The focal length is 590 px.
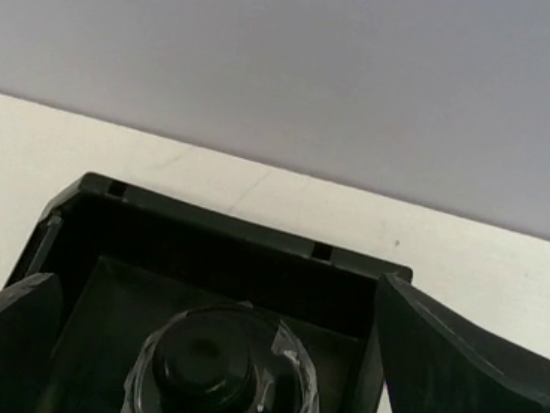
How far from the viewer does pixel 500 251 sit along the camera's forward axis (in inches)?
12.28

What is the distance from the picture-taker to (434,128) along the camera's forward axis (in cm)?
27.7

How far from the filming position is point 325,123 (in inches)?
11.75

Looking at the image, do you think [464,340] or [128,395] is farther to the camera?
[128,395]

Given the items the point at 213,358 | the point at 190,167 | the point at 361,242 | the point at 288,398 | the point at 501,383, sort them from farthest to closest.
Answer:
the point at 190,167 > the point at 361,242 > the point at 288,398 > the point at 213,358 > the point at 501,383

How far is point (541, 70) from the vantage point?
0.753 ft

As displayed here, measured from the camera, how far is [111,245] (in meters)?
0.29

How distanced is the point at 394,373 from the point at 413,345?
0.68 inches

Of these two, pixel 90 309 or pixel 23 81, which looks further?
pixel 23 81

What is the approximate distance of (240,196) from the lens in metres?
0.33

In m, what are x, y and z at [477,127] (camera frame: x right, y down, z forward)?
(0.090, -0.035, 0.267)

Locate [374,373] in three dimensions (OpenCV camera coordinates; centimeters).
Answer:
(3.5, 5.8, 20.4)

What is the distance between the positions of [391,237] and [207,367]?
194mm

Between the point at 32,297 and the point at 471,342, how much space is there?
0.09 meters

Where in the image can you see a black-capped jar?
[218,404]

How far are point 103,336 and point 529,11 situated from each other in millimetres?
234

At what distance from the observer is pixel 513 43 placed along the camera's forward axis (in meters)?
0.22

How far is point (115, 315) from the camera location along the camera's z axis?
29.3 cm

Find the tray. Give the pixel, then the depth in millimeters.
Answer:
[198,251], 255 millimeters
